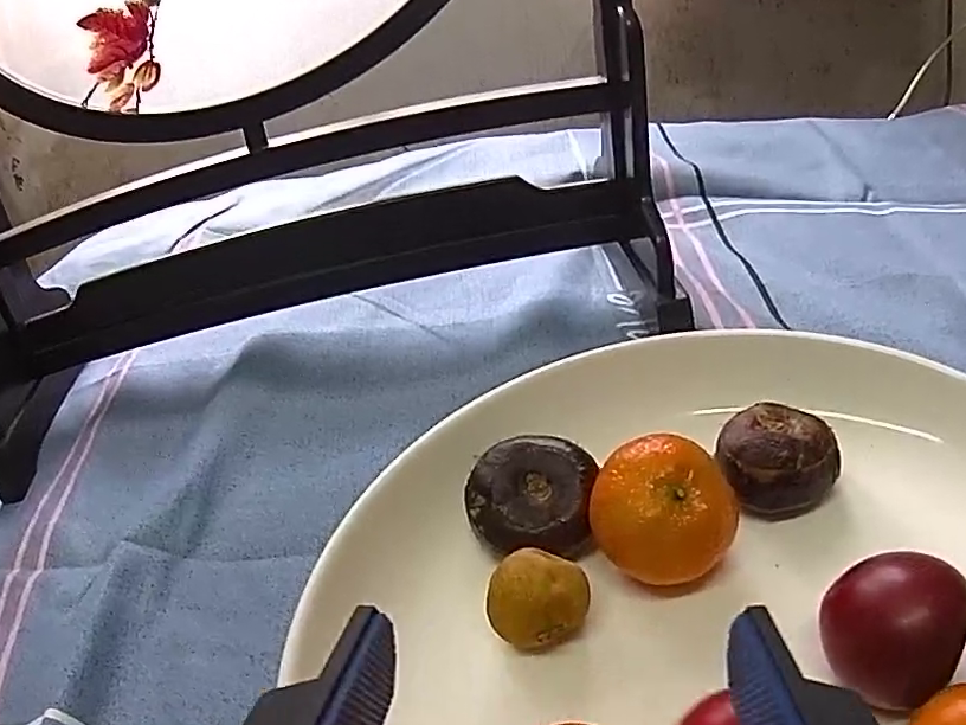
Prompt: Size comparison in the real world: which is bigger, the orange mandarin or the small yellow-green fruit @ (538, 603)?
Response: the orange mandarin

Prompt: If the black stand @ (287, 232) stays put, does the orange mandarin need a nudge closer to the camera or farther from the camera to meet it?
Response: farther

Prompt: From the small yellow-green fruit @ (538, 603), in which camera directions and by how much does the white plate @ (867, 398) lie? Left/right, up/down, forward/back please.
Response: 11.7 cm right, 5.8 cm up, 5.7 cm forward

Prompt: Assuming the orange mandarin stays put, should the black stand @ (287, 232) be carried down or up in the picture to reach it?
Response: down

Prompt: Left or right: which way does the black stand @ (287, 232) travel to reach the small yellow-green fruit @ (538, 603) in this shot?
Response: right

Prompt: In this image, would the orange mandarin be right or left of the white plate @ (867, 398)?
Response: left

